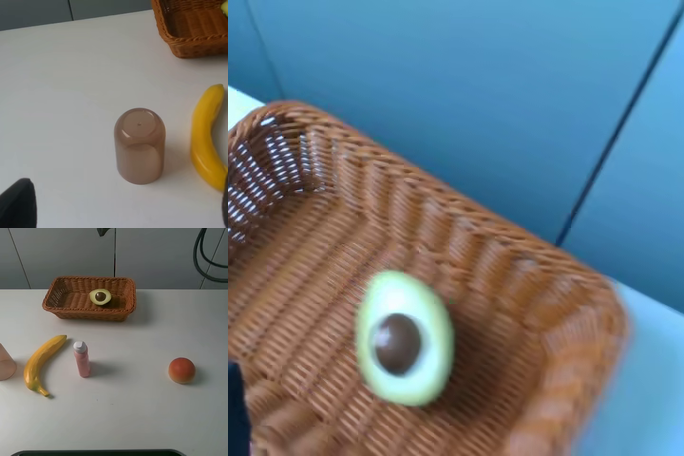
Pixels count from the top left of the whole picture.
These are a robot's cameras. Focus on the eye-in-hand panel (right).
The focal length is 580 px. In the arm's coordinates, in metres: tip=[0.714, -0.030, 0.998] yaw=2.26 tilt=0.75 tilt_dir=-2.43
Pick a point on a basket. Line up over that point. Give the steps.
Basket: at (545, 285)
Spot straight below the gripper: (446, 423)
Error right in the image ≈ 0.065 m
Error up in the image ≈ 0.087 m
Image right, in the arm's axes = (cos(yaw), sin(yaw)) = (cos(2.26), sin(2.26)) = (-0.636, 0.772)
Image up, in the arm's axes = (-sin(yaw), cos(yaw)) = (-0.772, -0.636)
Move = error right · image right + error up · image up = 0.065 · (-0.636, 0.772) + 0.087 · (-0.772, -0.636) = (-0.109, -0.005) m
New position = tip + move = (0.714, -0.030) + (-0.109, -0.005) = (0.605, -0.035) m
Length of the move = √((-0.109)² + (-0.005)²) = 0.109 m
Already lined up (within 0.02 m)? 0.109 ≥ 0.02, so no
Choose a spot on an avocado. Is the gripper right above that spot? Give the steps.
Avocado: at (404, 336)
Spot straight below the gripper: (446, 423)
Error right in the image ≈ -0.027 m
Error up in the image ≈ 0.049 m
Image right, in the arm's axes = (cos(yaw), sin(yaw)) = (cos(2.26), sin(2.26)) = (-0.636, 0.772)
Image up, in the arm's axes = (-sin(yaw), cos(yaw)) = (-0.772, -0.636)
Move = error right · image right + error up · image up = -0.027 · (-0.636, 0.772) + 0.049 · (-0.772, -0.636) = (-0.021, -0.052) m
New position = tip + move = (0.714, -0.030) + (-0.021, -0.052) = (0.693, -0.082) m
Length of the move = √((-0.021)² + (-0.052)²) = 0.056 m
Lined up (within 0.02 m)? 0.056 ≥ 0.02, so no
